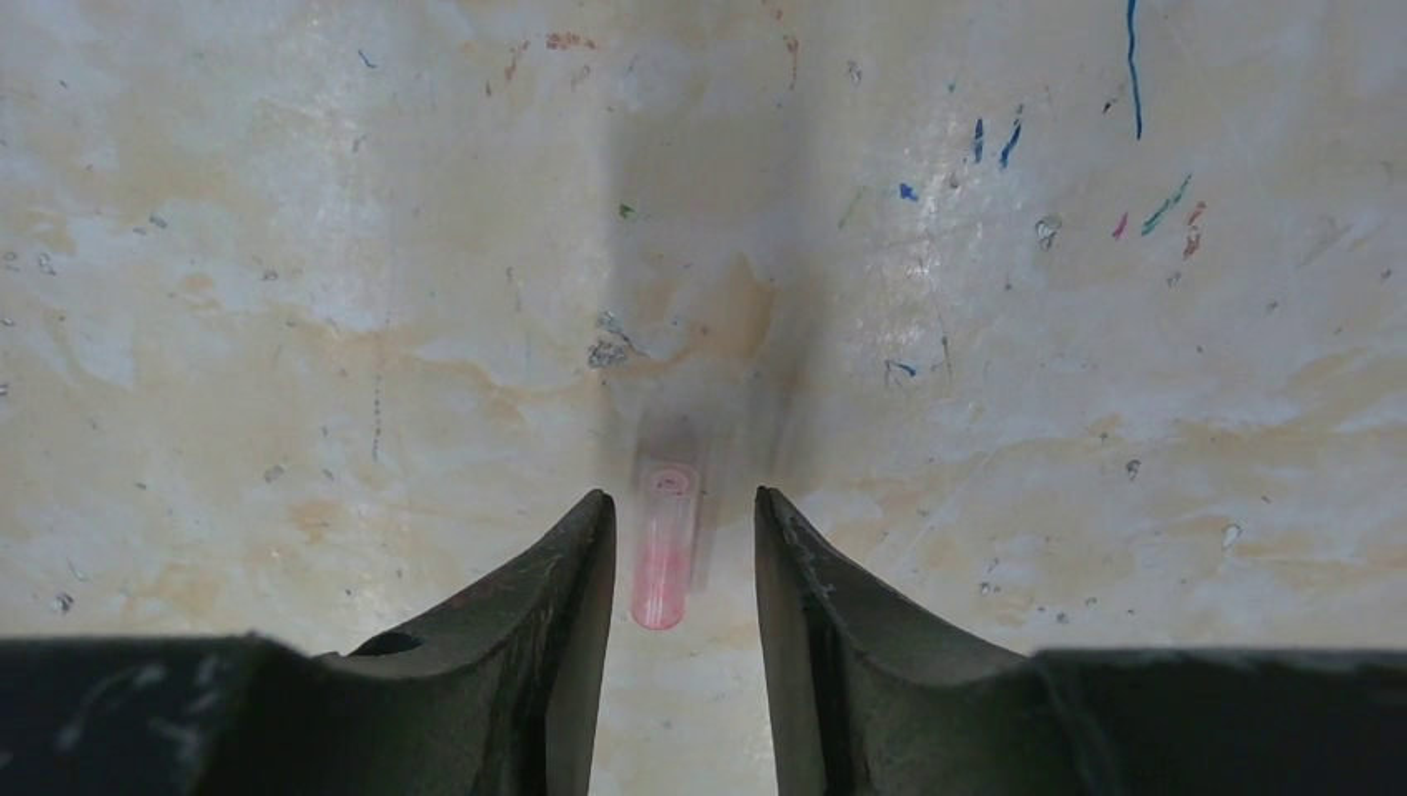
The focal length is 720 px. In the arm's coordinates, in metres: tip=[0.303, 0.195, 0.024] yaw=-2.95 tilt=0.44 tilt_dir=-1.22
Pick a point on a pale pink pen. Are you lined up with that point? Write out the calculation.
Pale pink pen: pixel (671, 480)
Going straight down, the gripper lands at: (688, 483)
Offset right in the picture ≈ -0.003 m
Offset up in the picture ≈ 0.001 m
Picture right, in the arm's axes = (cos(yaw), sin(yaw)) = (cos(-2.95), sin(-2.95)) = (-0.982, -0.190)
Picture up, in the arm's axes = (-sin(yaw), cos(yaw)) = (0.190, -0.982)
Move = offset right × picture right + offset up × picture up = -0.003 × (-0.982, -0.190) + 0.001 × (0.190, -0.982) = (0.003, 0.000) m
Goal = tip + move = (0.303, 0.195) + (0.003, 0.000) = (0.306, 0.195) m
Length of the move = √(0.003² + 0.000²) = 0.003 m
Lined up (within 0.02 m)? 0.003 < 0.02, so yes
